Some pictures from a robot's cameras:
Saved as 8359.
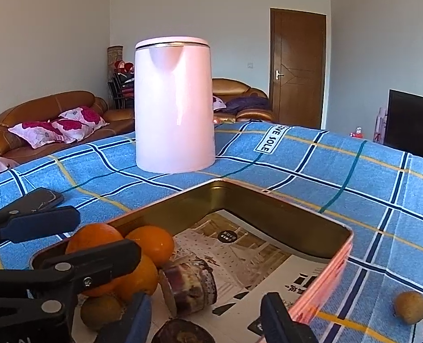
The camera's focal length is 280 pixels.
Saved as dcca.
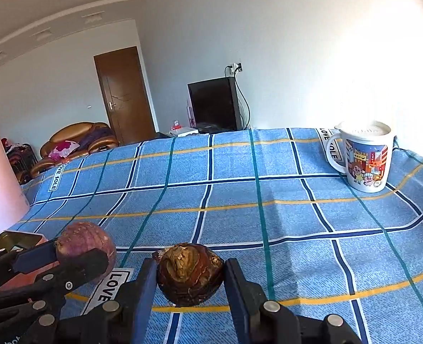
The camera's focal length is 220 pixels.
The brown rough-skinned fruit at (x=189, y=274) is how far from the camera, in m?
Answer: 0.10
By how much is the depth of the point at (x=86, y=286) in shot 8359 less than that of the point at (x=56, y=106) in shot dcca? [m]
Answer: 3.16
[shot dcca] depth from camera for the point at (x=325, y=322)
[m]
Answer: 0.06
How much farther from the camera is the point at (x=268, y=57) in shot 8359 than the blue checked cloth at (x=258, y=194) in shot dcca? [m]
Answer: 3.68
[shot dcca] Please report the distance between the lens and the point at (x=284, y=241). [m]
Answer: 0.21
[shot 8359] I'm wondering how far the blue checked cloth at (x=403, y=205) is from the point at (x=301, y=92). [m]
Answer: 4.20
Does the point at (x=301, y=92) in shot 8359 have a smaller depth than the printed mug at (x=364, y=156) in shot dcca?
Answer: no
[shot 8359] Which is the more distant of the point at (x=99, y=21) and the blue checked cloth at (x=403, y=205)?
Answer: point at (x=99, y=21)
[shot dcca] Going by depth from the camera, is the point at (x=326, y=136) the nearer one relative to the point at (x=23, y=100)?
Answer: yes
